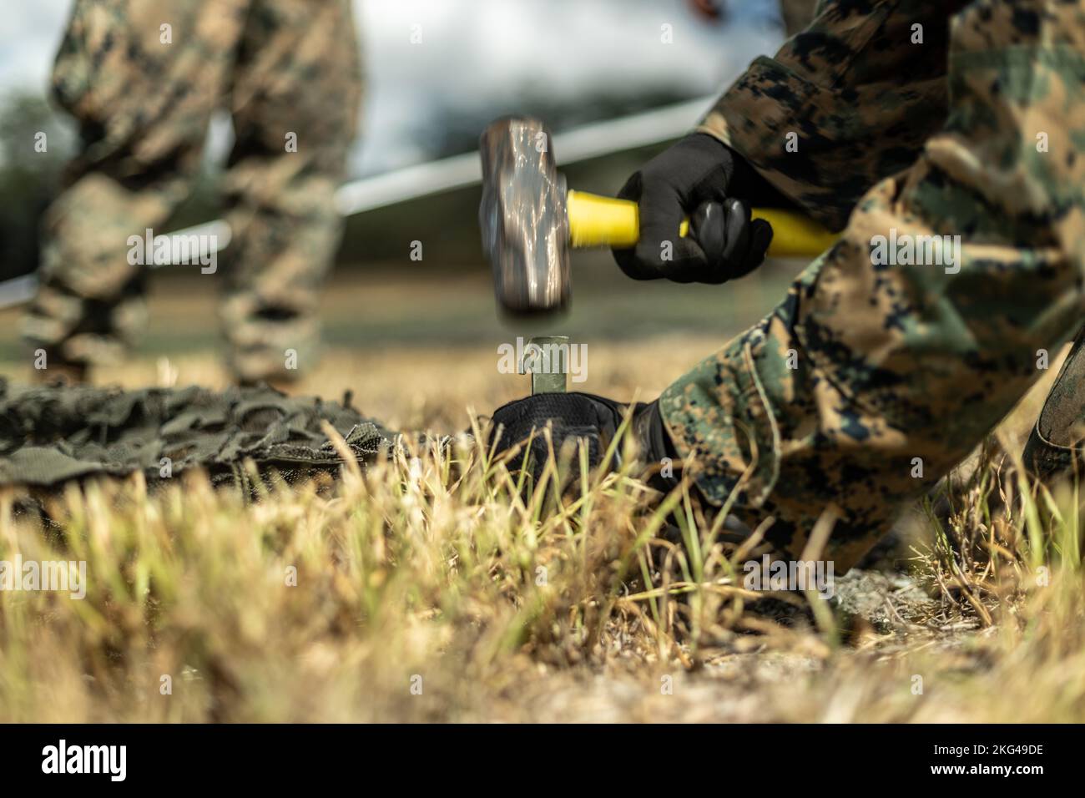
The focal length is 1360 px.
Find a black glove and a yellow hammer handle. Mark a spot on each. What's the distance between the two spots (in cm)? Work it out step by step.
Black glove: pixel (579, 426), depth ≈ 99.0 cm
Yellow hammer handle: pixel (628, 226), depth ≈ 103.1 cm
Gap across the image ≈ 15.5 cm
Depth gap = 103.1 − 99.0 = 4.1 cm
Distance = √(gap across the image² + depth gap²) = √(15.5² + 4.1²) = 16.0 cm
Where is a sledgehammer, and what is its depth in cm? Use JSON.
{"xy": [570, 219], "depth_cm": 100.2}
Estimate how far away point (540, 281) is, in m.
0.951
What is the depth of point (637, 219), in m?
1.031
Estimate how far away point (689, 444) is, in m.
0.910
